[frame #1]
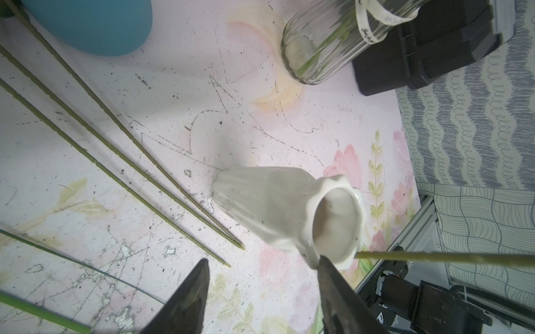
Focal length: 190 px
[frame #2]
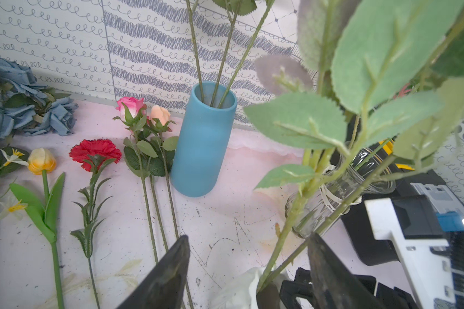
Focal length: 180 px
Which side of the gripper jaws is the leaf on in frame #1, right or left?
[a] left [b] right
[a] left
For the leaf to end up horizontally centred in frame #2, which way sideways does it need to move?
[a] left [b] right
[a] left
